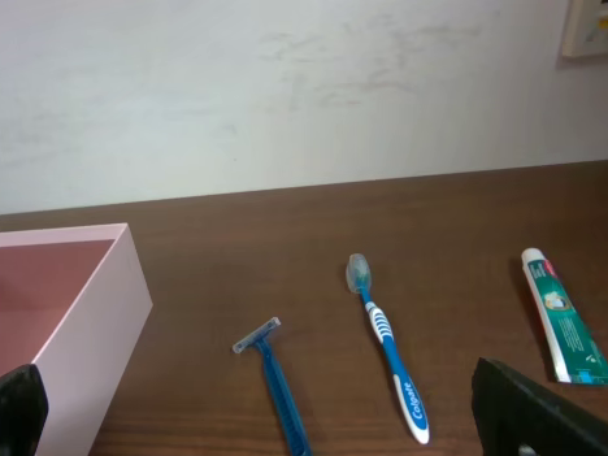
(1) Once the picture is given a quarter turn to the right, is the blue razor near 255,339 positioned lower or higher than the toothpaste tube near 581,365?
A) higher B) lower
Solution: A
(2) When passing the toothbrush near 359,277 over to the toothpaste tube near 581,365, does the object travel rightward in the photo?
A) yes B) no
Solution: A
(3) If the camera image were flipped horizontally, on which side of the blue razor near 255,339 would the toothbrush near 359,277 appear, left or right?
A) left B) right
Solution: A
